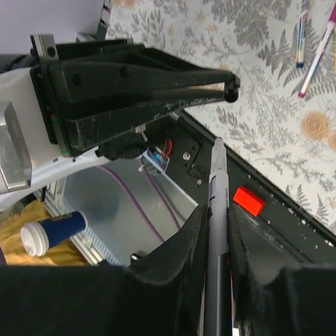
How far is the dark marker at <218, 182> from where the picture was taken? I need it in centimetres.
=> 14.8 centimetres
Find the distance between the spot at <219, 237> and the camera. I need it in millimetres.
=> 115 millimetres
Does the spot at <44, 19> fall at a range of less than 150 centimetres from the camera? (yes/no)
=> yes
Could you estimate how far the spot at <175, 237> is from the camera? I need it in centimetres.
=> 9.9 centimetres
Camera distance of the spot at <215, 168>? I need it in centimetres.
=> 15.8 centimetres
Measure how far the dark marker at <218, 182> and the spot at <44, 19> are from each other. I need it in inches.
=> 26.0 inches
